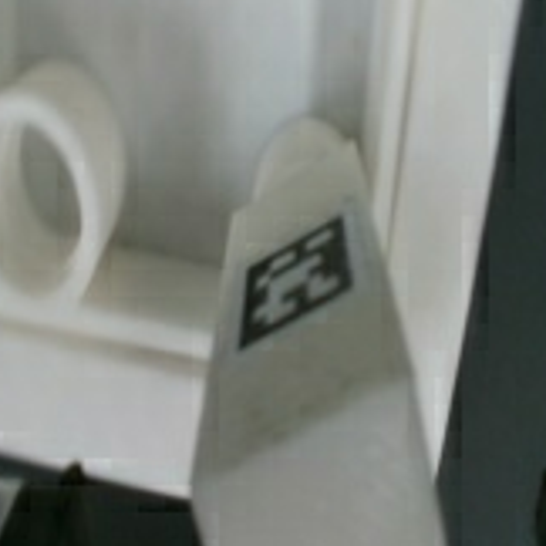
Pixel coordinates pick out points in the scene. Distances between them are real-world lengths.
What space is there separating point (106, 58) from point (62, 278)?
0.118ft

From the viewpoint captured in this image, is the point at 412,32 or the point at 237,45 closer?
the point at 412,32

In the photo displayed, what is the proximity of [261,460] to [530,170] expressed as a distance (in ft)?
0.38

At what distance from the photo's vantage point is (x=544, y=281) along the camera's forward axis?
0.16m

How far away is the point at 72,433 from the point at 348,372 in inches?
3.67

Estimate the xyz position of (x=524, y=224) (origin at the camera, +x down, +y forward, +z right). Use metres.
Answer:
(-0.008, 0.156, 0.074)

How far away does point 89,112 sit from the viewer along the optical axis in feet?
0.45

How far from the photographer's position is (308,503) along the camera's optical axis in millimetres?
70

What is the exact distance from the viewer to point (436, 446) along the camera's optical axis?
0.456 ft

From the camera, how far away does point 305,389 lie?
7.4cm

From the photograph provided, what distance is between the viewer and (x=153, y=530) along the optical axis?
0.592 feet

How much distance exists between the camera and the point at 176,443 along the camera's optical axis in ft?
0.46

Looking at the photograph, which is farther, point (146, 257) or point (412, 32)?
point (146, 257)

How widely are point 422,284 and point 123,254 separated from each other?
8.4 cm

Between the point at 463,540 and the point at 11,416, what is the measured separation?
0.14 m

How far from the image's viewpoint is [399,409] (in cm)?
6.7

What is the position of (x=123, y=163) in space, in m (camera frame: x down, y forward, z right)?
(-0.017, 0.149, -0.042)

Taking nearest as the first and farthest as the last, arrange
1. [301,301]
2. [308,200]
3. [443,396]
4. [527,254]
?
[301,301] → [308,200] → [443,396] → [527,254]

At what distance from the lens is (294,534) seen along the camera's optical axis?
71 mm

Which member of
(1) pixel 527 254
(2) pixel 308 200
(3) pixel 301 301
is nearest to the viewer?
(3) pixel 301 301

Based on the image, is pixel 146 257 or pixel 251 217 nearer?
pixel 251 217

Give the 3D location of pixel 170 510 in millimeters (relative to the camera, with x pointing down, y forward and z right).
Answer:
(44, 179, -34)
